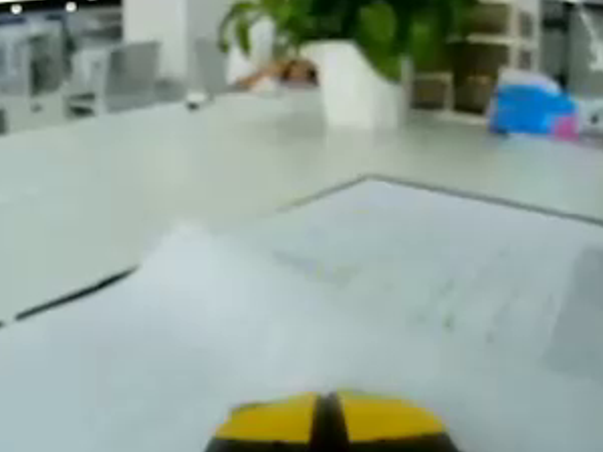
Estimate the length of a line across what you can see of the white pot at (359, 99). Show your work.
Actual size: about 14.0 cm
Edges: (318, 82), (409, 90)
Size in pixels = sqrt((409 - 318)^2 + (90 - 82)^2) = 91 px
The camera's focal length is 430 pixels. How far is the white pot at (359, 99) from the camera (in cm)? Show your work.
Depth = focal length * actual size / size in pixels = 430 * 14.0 / 91 = 66.2 cm
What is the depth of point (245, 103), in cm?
97.6
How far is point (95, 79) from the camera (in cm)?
237.3
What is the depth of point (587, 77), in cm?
461.8
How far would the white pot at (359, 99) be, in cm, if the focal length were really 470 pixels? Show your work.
Depth = focal length * actual size / size in pixels = 470 * 14.0 / 91 = 72.3 cm
